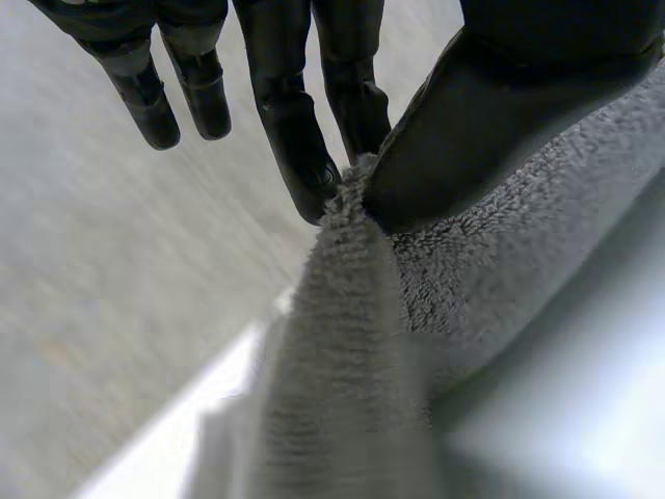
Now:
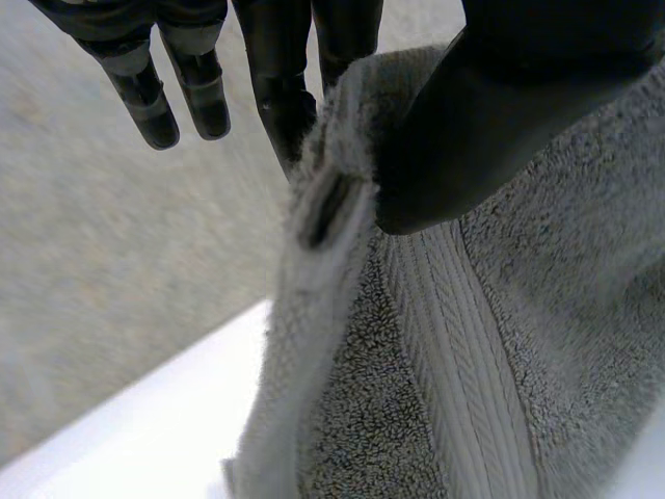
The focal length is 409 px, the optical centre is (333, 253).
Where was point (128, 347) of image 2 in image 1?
[114, 404]
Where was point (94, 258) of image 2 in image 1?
[58, 313]
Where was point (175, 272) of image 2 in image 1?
[152, 312]
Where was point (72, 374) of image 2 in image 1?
[55, 446]
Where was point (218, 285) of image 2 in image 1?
[204, 316]
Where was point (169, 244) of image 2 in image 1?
[141, 282]
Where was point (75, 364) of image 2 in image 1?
[57, 434]
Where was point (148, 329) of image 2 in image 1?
[133, 379]
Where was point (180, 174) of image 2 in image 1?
[138, 204]
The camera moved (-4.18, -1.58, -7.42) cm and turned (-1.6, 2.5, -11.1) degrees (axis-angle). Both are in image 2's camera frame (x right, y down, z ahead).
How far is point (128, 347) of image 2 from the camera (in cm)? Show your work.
Match in image 1: (114, 404)
Lens distortion: small
Without the rotation = (114, 404) rotated by (1.6, -2.5, 11.1) degrees = (68, 348)
Disparity in x = 68 - 128 = -60 px
Pixels from centre = 68 - 333 = -265 px
Depth = (focal length * move right - pixels from centre * move ahead) / disparity = (409 * (-4.18) - (-265) * (-7.42)) / (-60) = (-1709.62 - 1966.3) / (-60) = -3675.92 / (-60) = 61.3 cm
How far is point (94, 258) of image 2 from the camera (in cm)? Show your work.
Match in image 1: (58, 313)
Lens distortion: small
Without the rotation = (58, 313) rotated by (1.6, -2.5, 11.1) degrees = (26, 246)
Disparity in x = 26 - 94 = -68 px
Pixels from centre = 26 - 333 = -307 px
Depth = (focal length * move right - pixels from centre * move ahead) / disparity = (409 * (-4.18) - (-307) * (-7.42)) / (-68) = (-1709.62 - 2277.94) / (-68) = -3987.56 / (-68) = 58.6 cm
